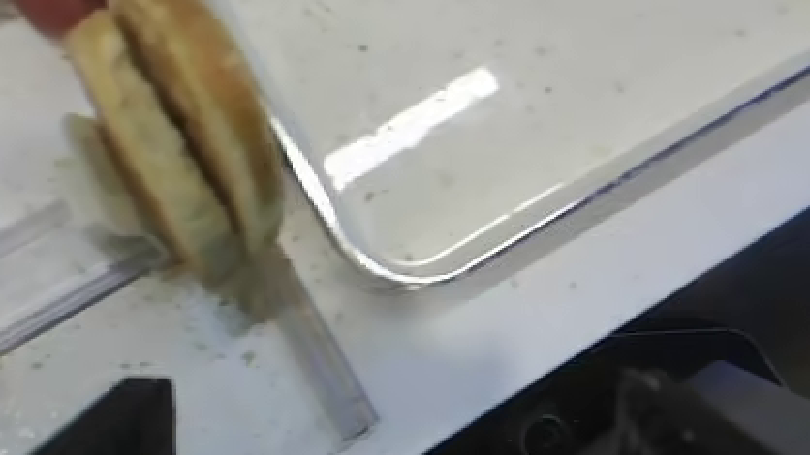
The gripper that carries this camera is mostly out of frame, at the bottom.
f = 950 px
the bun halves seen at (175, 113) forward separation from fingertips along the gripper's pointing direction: 139 millimetres
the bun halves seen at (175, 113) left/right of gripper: left
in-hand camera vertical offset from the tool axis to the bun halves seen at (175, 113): up: 6 millimetres
